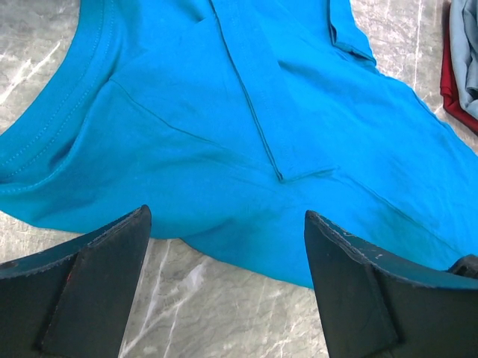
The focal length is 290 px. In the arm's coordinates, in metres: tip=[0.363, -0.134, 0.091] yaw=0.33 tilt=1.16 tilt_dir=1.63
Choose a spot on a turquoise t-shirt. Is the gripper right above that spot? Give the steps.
Turquoise t-shirt: pixel (236, 115)
Where the gripper would land: (178, 222)
Gap right in the picture: about 0.043 m
Gap up in the picture: about 0.090 m
Picture right, in the arm's axes = (cos(yaw), sin(yaw)) = (cos(0.33), sin(0.33)) = (0.946, 0.324)
Picture up, in the arm's axes = (-sin(yaw), cos(yaw)) = (-0.324, 0.946)
Move = gap right * picture right + gap up * picture up = 0.043 * (0.946, 0.324) + 0.090 * (-0.324, 0.946) = (0.012, 0.099) m
Target = tip + move = (0.363, -0.134) + (0.012, 0.099) = (0.375, -0.035) m
Length of the move = sqrt(0.012^2 + 0.099^2) = 0.100 m
Lined up (within 0.02 m)? 0.100 >= 0.02, so no
